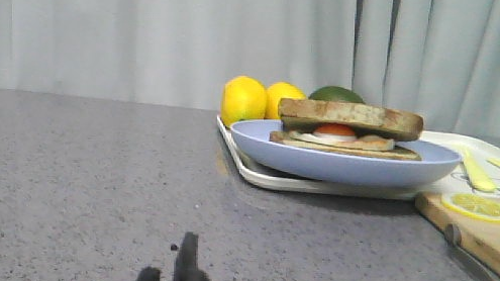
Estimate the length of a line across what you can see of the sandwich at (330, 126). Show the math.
True size ~ 13.6 cm
Edge pixels: (281, 120), (418, 137)
Apparent size = sqrt((418 - 281)**2 + (137 - 120)**2) = 138 px
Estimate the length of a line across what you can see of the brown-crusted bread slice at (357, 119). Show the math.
True size ~ 13.7 cm
Edge pixels: (279, 112), (422, 126)
Apparent size = sqrt((422 - 279)**2 + (126 - 112)**2) = 144 px
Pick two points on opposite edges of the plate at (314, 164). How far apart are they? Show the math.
True size ~ 19.1 cm
Edge pixels: (234, 141), (449, 171)
Apparent size = sqrt((449 - 234)**2 + (171 - 141)**2) = 217 px
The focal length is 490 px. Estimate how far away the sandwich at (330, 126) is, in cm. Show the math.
Distance = focal length * true size / apparent size = 490 * 13.6 / 138 = 48.3 cm
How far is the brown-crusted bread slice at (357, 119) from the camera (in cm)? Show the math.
Distance = focal length * true size / apparent size = 490 * 13.7 / 144 = 46.6 cm
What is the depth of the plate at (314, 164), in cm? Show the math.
Distance = focal length * true size / apparent size = 490 * 19.1 / 217 = 43.1 cm
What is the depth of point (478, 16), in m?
0.742
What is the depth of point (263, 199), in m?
0.448
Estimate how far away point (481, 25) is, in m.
0.749
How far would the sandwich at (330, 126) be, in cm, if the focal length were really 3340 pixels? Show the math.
Distance = focal length * true size / apparent size = 3340 * 13.6 / 138 = 329.2 cm
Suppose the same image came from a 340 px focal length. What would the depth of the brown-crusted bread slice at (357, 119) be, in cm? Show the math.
Distance = focal length * true size / apparent size = 340 * 13.7 / 144 = 32.3 cm
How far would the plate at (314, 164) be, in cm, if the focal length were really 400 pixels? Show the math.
Distance = focal length * true size / apparent size = 400 * 19.1 / 217 = 35.2 cm
